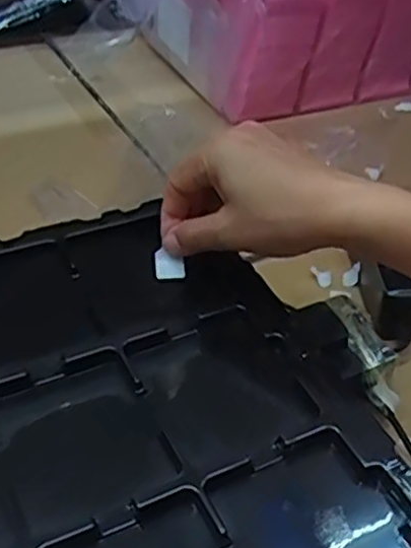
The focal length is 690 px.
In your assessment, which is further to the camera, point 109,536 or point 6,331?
point 6,331

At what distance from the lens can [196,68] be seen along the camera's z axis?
82.0 centimetres

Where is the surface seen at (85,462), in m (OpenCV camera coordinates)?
(-0.062, 0.098, 0.360)

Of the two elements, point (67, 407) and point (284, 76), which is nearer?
point (67, 407)

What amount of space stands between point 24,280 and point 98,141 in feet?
1.113

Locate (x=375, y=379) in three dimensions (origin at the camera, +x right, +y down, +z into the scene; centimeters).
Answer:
(12.4, 7.6, 49.0)

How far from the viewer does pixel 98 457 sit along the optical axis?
362 mm

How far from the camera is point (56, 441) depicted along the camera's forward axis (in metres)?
0.371

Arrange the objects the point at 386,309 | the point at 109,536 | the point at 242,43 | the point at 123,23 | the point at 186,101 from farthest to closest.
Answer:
the point at 123,23, the point at 186,101, the point at 242,43, the point at 386,309, the point at 109,536

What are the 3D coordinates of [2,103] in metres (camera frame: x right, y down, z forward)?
(-0.220, -0.183, 0.829)

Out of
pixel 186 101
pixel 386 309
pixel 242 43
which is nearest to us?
pixel 386 309

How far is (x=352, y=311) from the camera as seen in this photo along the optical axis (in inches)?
20.92

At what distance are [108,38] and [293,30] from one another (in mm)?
264

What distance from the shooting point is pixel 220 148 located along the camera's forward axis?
416 millimetres

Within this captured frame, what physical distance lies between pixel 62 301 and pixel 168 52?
512 millimetres

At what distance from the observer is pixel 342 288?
0.598 meters

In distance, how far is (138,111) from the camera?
2.608ft

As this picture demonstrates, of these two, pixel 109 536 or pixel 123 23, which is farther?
pixel 123 23

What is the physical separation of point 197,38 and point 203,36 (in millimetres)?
13

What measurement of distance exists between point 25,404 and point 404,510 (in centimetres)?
21.0

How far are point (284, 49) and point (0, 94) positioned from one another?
12.76 inches

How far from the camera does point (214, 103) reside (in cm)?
80.9

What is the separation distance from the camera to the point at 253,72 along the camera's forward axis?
75.2 cm
